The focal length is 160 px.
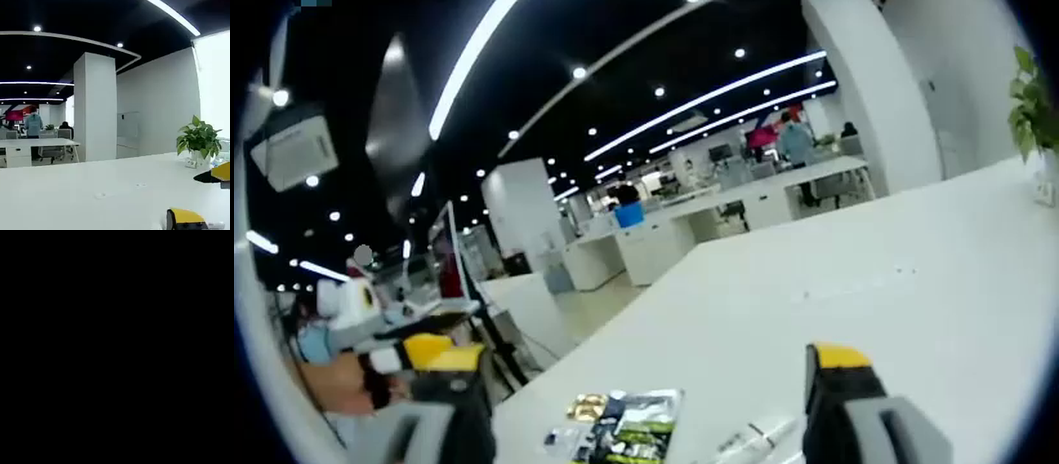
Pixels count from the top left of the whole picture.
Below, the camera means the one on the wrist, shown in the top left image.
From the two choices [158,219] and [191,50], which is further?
[191,50]

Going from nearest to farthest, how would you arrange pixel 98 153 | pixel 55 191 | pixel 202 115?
pixel 55 191
pixel 202 115
pixel 98 153

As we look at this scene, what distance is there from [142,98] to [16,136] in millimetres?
3186

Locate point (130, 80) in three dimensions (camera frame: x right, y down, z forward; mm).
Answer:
(416, -864, 3923)

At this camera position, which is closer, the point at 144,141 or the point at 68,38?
the point at 68,38

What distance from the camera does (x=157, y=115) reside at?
125.02 inches

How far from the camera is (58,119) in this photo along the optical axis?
5394mm

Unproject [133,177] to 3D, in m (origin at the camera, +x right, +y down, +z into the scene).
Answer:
(0.115, 0.344, 0.826)

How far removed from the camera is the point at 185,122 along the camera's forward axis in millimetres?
2610

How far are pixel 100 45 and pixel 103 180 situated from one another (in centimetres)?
280.2

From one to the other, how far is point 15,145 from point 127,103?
2776mm

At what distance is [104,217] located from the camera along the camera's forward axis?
0.42 meters

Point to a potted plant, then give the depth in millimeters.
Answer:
(199, 140), 1033 millimeters

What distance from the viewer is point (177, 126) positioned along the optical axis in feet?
9.01

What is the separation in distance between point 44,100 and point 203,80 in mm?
5067

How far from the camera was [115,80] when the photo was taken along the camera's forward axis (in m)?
3.22

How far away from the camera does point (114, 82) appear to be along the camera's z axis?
10.514 feet

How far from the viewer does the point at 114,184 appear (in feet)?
2.35
